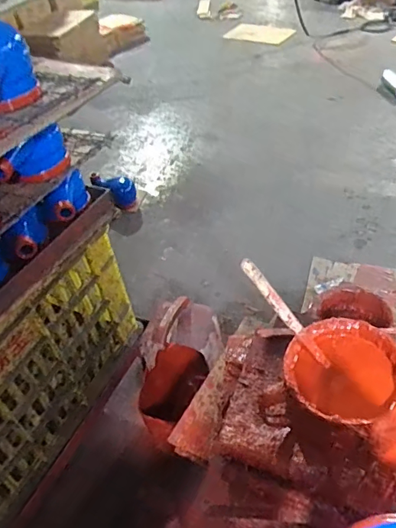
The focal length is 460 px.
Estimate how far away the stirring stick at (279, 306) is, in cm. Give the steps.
Edge pixels: (242, 260), (327, 367)
Actual size ≈ 16.7 cm
Size in pixels = √((327 − 242)² + (367 − 260)²) = 137 px
Distance from the camera = focal length × actual size / size in pixels = 460 × 16.7 / 137 = 56.1 cm
